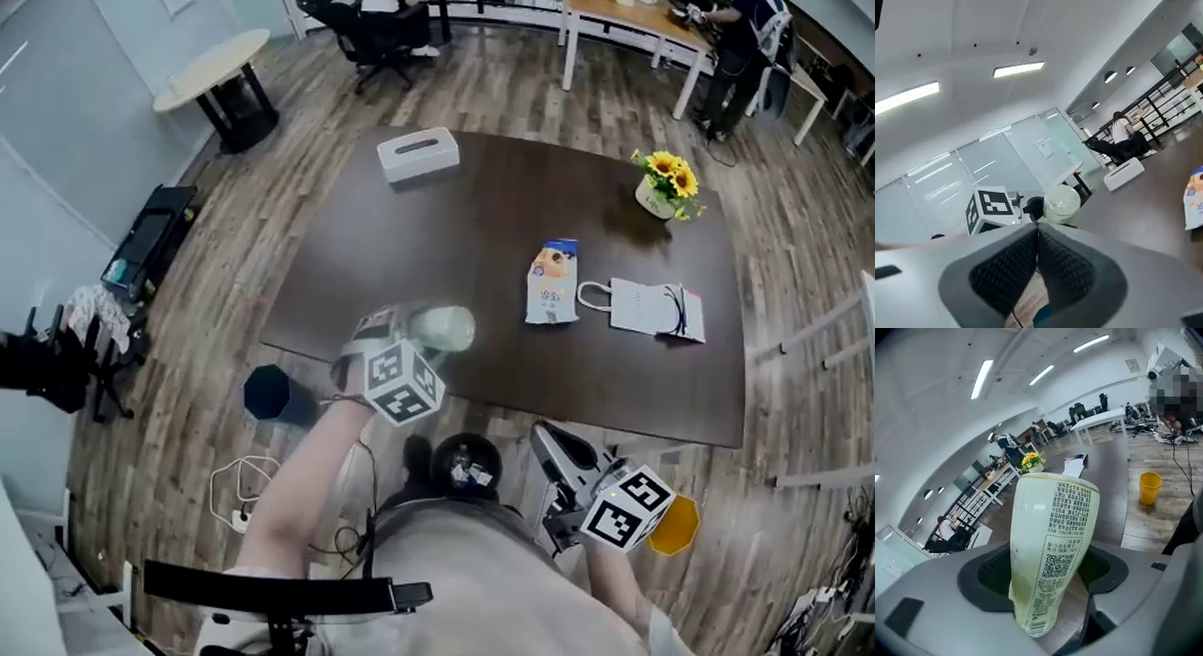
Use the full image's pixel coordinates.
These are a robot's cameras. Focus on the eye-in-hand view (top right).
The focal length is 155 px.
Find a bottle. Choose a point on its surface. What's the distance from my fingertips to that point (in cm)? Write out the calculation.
Where the fingertips would meet: at (1028, 221), depth ≈ 10.7 cm
Bottle: at (1062, 203), depth ≈ 26.1 cm
Ahead = object depth − fingertip depth = 26.1 − 10.7 = 15.4 cm
Right of the fingertips ≈ 4.9 cm
Down from the fingertips ≈ 4.3 cm
Distance = √(ahead² + right² + down²) = √(15.4² + 4.9² + 4.3²) = 16.7 cm
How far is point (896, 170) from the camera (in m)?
2.272
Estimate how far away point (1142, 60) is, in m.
4.849
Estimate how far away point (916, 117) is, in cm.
280.4
